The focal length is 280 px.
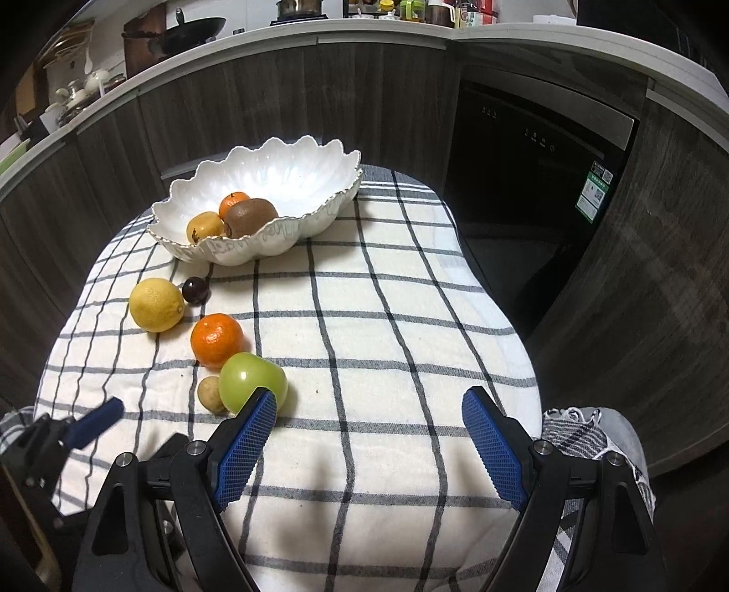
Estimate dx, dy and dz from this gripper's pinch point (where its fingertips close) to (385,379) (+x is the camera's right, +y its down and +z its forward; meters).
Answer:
(0.011, 0.014, 0.081)

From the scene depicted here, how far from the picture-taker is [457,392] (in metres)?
0.203

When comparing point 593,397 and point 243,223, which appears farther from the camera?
point 593,397

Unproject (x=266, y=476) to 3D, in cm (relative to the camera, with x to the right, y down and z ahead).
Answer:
(-7.0, 11.1, 16.0)

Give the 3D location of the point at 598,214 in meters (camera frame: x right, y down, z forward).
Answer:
(0.319, -0.139, 0.275)

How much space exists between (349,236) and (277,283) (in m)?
0.104

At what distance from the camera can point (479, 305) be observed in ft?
0.847

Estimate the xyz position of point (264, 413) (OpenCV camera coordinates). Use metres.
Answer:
(-0.041, 0.040, 0.101)

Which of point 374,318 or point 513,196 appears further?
point 513,196

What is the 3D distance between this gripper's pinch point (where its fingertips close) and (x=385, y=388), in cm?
8.0

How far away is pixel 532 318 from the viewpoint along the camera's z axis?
498 millimetres

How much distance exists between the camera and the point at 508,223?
21.37 inches

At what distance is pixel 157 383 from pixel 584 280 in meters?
0.547

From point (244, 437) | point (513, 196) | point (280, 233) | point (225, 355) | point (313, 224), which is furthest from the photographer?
point (513, 196)

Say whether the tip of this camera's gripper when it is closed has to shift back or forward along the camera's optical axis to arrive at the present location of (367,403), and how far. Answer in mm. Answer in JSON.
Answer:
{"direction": "forward", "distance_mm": 69}

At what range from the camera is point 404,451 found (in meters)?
0.175

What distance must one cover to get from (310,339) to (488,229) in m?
0.583

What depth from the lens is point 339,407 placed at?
0.643 ft

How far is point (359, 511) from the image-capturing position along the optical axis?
0.148m

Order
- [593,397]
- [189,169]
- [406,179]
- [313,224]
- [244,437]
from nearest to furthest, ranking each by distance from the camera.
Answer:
[244,437] → [313,224] → [593,397] → [406,179] → [189,169]

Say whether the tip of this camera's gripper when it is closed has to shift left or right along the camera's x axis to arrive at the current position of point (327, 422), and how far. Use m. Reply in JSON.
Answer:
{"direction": "left", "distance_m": 0.030}

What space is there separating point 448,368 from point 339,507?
0.133 meters

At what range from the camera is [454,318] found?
9.73 inches

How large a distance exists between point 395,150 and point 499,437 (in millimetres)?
903

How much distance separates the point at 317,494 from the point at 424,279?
8.50 inches

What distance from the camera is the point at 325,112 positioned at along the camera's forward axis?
0.661 metres

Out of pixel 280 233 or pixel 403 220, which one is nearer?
pixel 280 233
